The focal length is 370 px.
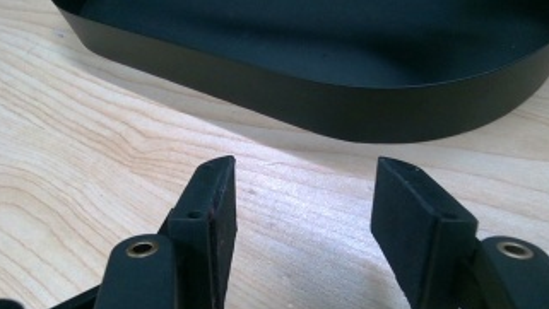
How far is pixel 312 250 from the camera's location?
4.95 inches

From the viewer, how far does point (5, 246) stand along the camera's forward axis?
5.93 inches

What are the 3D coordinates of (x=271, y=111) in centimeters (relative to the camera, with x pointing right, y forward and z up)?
(-0.1, 16.4, 1.9)

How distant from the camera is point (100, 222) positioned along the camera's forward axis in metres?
0.15

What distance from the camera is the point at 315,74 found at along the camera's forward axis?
17.8 centimetres

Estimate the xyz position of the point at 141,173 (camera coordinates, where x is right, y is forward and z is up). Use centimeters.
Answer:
(-5.8, 16.2, -0.8)

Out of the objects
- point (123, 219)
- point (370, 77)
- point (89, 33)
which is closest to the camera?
point (123, 219)

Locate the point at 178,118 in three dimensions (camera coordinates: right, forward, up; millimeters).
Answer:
(-46, 179, 17)

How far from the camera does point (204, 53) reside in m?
0.16

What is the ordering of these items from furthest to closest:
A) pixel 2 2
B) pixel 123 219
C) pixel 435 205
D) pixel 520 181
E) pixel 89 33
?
1. pixel 2 2
2. pixel 89 33
3. pixel 123 219
4. pixel 520 181
5. pixel 435 205

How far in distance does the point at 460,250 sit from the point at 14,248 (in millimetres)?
164

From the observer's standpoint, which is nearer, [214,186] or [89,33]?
[214,186]

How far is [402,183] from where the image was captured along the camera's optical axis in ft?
0.29

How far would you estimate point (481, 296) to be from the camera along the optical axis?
0.216 feet

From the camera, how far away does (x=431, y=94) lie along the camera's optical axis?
0.406ft

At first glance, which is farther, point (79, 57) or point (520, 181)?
point (79, 57)

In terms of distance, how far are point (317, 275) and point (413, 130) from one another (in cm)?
6.4

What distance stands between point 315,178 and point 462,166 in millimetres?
54

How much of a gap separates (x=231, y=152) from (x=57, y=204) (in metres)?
0.08

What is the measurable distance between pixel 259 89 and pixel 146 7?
141mm

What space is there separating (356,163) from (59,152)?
0.464 feet

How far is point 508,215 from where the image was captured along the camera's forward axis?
0.12 m

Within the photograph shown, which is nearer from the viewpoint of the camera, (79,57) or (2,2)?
(79,57)
